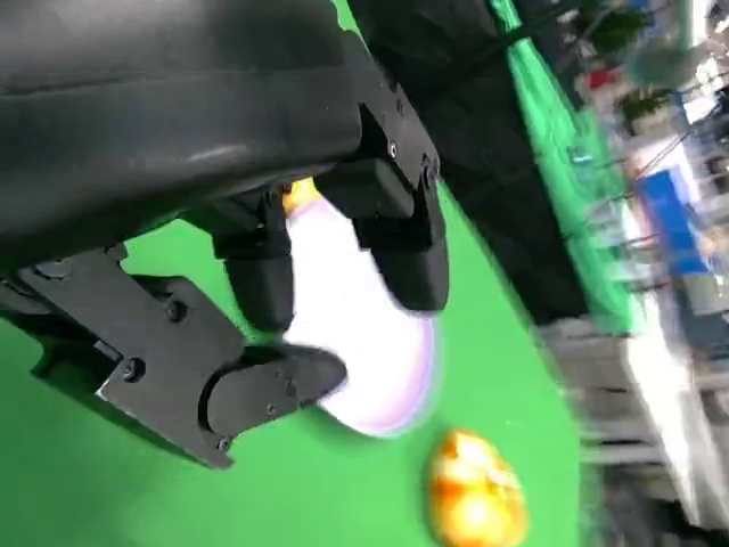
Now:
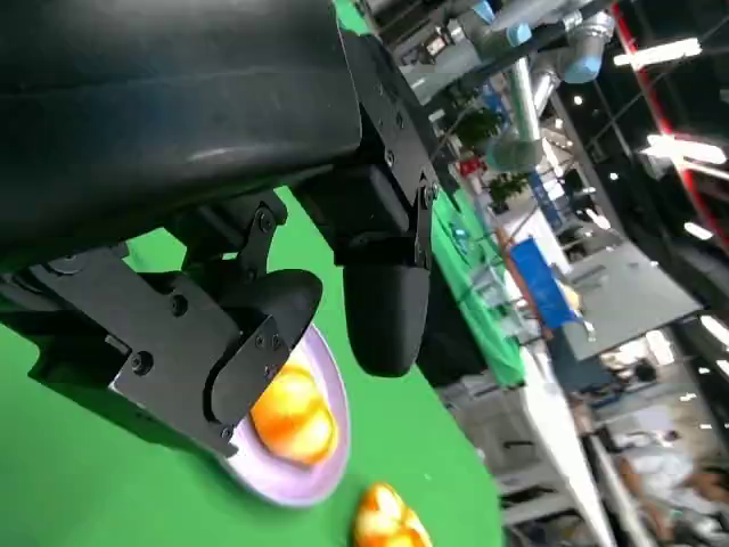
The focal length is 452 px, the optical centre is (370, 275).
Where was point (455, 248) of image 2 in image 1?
[569, 178]
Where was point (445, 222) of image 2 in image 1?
[563, 147]
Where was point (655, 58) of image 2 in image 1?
out of view
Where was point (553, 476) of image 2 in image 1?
[644, 431]
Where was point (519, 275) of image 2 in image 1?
[644, 213]
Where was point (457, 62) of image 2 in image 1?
out of view
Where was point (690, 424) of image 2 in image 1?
out of view
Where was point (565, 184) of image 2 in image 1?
[716, 103]
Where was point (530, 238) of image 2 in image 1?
[665, 169]
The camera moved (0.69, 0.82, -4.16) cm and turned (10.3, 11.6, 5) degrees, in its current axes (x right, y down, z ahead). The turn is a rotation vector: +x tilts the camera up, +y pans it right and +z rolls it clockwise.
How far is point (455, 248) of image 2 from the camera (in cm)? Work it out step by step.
In image 1: (569, 178)
Lens distortion: small
Corrected for the turn = (569, 178) rotated by (-10.3, -11.6, -5) degrees = (459, 253)
Disparity in y = 253 - 248 = 5 px, too small to triangulate
Depth ≈ 105.0 cm
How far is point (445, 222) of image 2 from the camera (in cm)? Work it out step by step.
In image 1: (563, 147)
Lens distortion: small
Corrected for the turn = (563, 147) rotated by (-10.3, -11.6, -5) degrees = (450, 225)
Disparity in x = 450 - 445 = 5 px, too small to triangulate
Depth ≈ 109.5 cm
